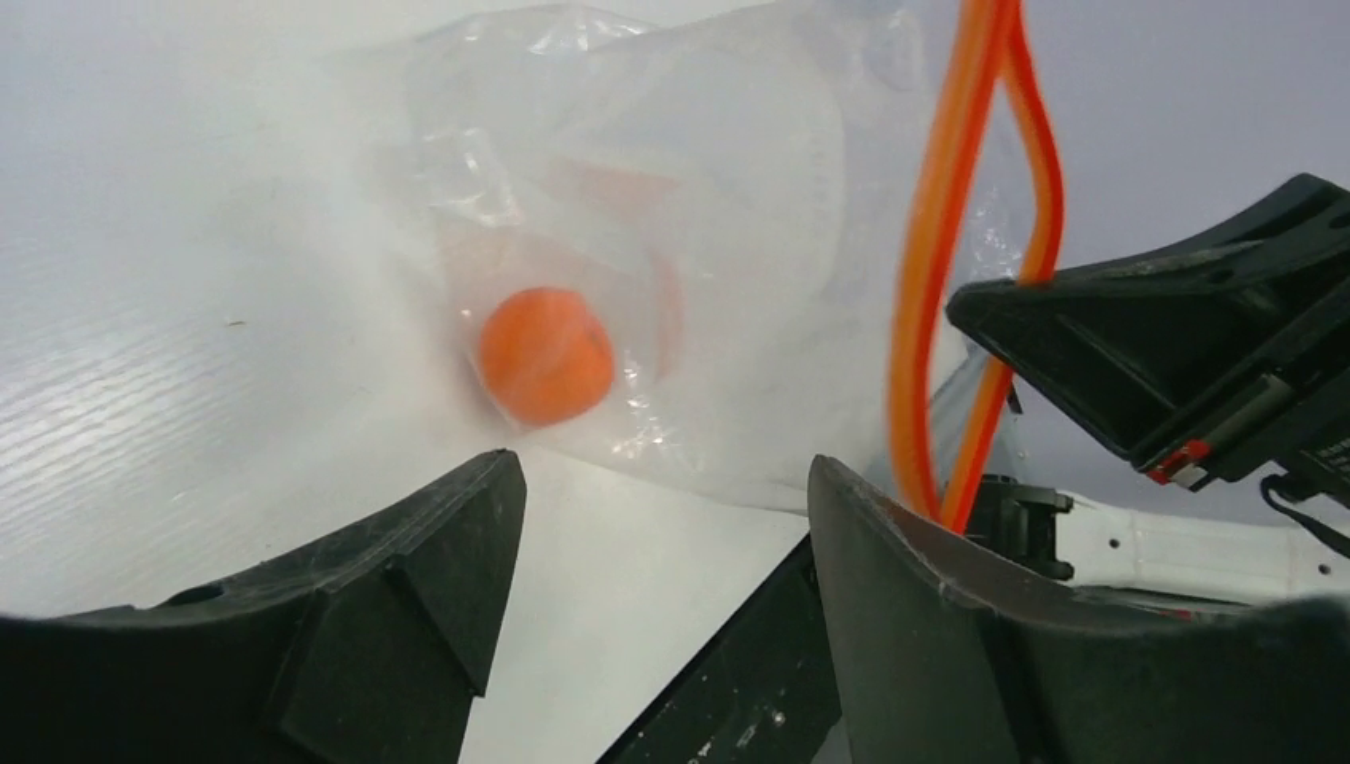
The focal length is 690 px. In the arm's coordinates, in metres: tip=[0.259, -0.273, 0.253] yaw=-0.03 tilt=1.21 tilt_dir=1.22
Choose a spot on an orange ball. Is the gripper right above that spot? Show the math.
Orange ball: pixel (546, 354)
Spot straight below the gripper: (358, 503)
Gap right in the picture ≈ 0.066 m
Gap up in the picture ≈ 0.073 m
Picture right, in the arm's axes = (cos(yaw), sin(yaw)) = (cos(-0.03), sin(-0.03)) = (1.000, -0.030)
Picture up, in the arm's axes = (-sin(yaw), cos(yaw)) = (0.030, 1.000)
Move = gap right × picture right + gap up × picture up = 0.066 × (1.000, -0.030) + 0.073 × (0.030, 1.000) = (0.068, 0.071) m
Goal = tip + move = (0.259, -0.273) + (0.068, 0.071) = (0.327, -0.202) m
Length of the move = √(0.068² + 0.071²) = 0.098 m
Lined up (within 0.02 m)? 0.098 ≥ 0.02, so no
